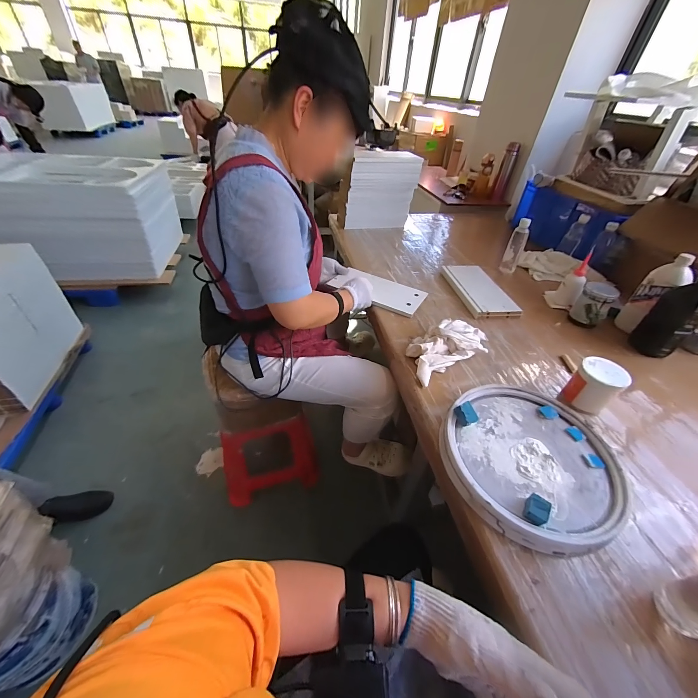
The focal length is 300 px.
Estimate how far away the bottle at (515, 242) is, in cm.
110.0
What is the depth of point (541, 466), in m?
0.513
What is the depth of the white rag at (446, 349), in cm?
74.8
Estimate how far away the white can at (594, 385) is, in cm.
63.7
